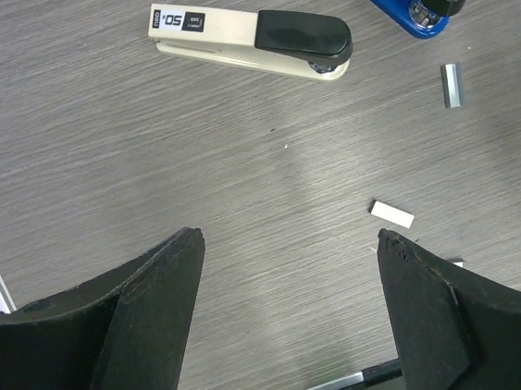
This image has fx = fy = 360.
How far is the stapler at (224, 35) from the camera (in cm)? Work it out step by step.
Actual size ≈ 14.4 cm
Opposite edges: (149, 26), (352, 51)
Size in pixels = √((352 - 149)² + (51 - 26)²) = 205 px
Distance from the camera = focal length · actual size / size in pixels = 360 · 14.4 / 205 = 25.3 cm
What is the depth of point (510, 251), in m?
0.32
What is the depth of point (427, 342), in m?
0.10
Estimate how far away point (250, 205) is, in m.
0.31
